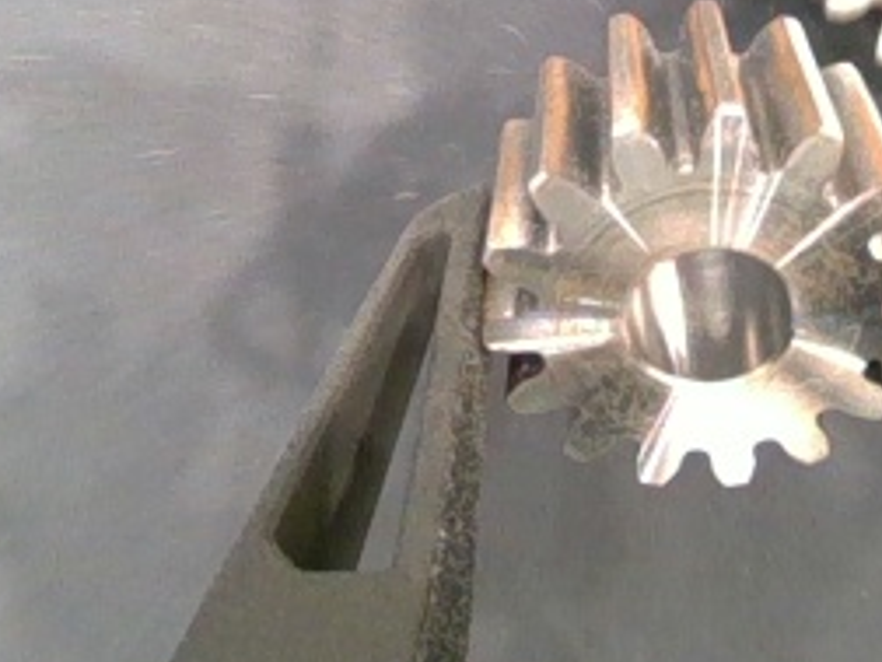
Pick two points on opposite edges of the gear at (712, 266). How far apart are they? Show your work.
Real size ≈ 4.6 cm
Endpoints: (712, 1), (712, 467)
Size in the image = 467 − 1 = 466 px
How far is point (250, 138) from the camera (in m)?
0.190
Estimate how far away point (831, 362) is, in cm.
10.6
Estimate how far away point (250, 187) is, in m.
0.194
